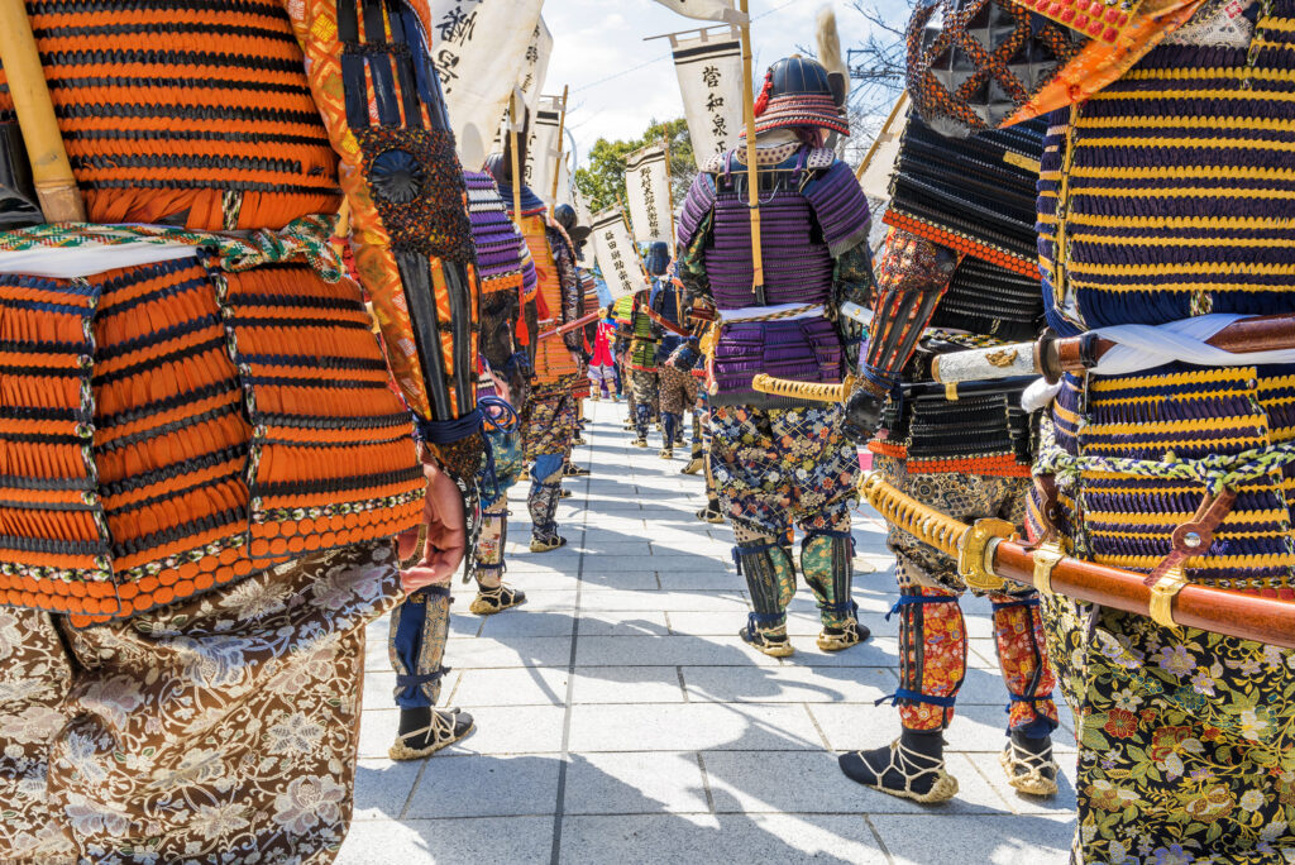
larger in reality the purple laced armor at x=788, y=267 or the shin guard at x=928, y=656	the purple laced armor
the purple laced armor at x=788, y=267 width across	0.42 meters
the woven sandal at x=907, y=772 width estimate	0.10 meters
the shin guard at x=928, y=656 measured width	0.14 meters
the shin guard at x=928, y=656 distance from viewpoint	2.18 meters
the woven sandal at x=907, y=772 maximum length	0.25 meters
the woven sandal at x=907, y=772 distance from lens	2.19 meters
